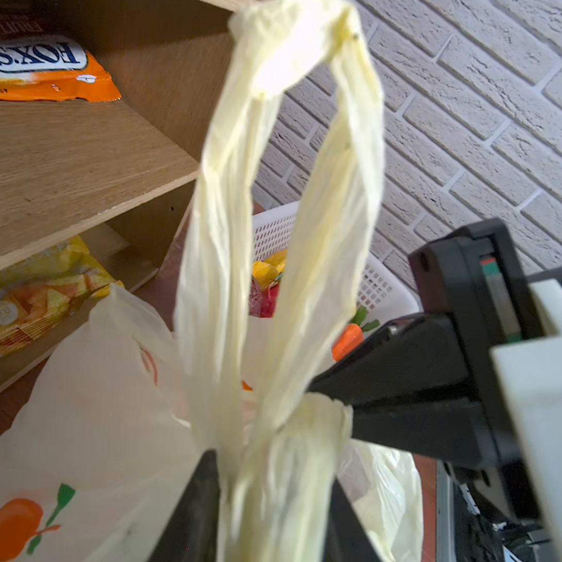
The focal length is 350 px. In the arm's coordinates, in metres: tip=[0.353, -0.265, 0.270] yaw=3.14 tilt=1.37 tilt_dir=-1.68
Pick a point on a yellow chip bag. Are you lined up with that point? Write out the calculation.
Yellow chip bag: pixel (20, 301)
Where the gripper would land if lowered vertically: (161, 556)
Error right in the image ≈ -0.134 m
Error up in the image ≈ 0.186 m
Image right, in the arm's axes = (cos(yaw), sin(yaw)) = (cos(3.14), sin(3.14)) = (-1.000, 0.002)
Image up, in the arm's axes = (-sin(yaw), cos(yaw)) = (-0.002, -1.000)
Move = error right · image right + error up · image up = -0.134 · (-1.000, 0.002) + 0.186 · (-0.002, -1.000) = (0.134, -0.186) m
Target = tip + move = (0.353, -0.265) + (0.134, -0.186) = (0.487, -0.451) m
Length of the move = √(0.134² + (-0.186)²) = 0.229 m
Lined up (within 0.02 m)? 0.229 ≥ 0.02, so no
